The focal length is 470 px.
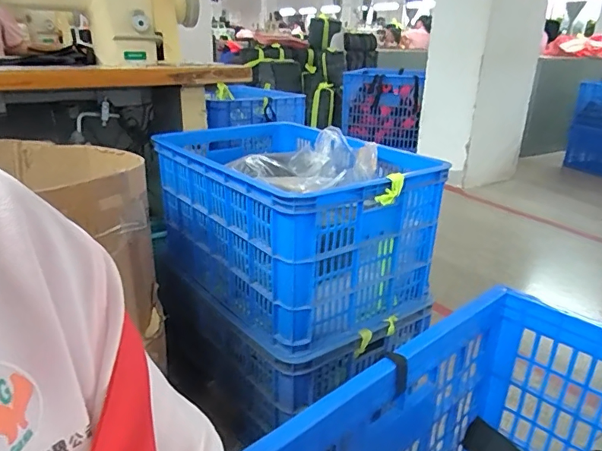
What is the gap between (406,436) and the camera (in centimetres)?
72.3

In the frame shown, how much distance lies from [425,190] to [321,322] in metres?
0.317

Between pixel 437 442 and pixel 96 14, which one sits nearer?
pixel 437 442

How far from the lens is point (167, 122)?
4.630 ft

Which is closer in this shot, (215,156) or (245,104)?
(215,156)

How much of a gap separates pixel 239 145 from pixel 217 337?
52.0 cm

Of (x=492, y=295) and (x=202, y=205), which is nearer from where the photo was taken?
(x=492, y=295)

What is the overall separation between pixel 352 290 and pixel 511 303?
278 mm

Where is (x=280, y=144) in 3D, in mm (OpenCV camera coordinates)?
(-58, -226, 1317)

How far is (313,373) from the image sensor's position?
86.3 centimetres

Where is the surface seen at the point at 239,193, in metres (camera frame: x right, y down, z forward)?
(-0.113, -0.059, 0.860)

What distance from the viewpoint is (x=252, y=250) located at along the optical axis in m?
0.876

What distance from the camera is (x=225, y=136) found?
1257mm

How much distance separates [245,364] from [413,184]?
1.590 feet

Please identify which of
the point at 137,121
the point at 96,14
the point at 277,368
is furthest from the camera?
the point at 137,121

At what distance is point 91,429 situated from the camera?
0.697 ft

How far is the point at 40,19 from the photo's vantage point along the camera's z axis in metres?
2.395

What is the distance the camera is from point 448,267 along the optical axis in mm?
1724

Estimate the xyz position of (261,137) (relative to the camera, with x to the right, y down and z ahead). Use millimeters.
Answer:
(-110, -246, 1321)

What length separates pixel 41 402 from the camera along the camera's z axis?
0.195 metres

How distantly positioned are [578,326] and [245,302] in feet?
1.939

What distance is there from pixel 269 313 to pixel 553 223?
6.170 feet

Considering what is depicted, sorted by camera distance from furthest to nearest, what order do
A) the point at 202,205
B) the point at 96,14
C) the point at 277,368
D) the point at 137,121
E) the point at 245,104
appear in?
1. the point at 245,104
2. the point at 137,121
3. the point at 96,14
4. the point at 202,205
5. the point at 277,368
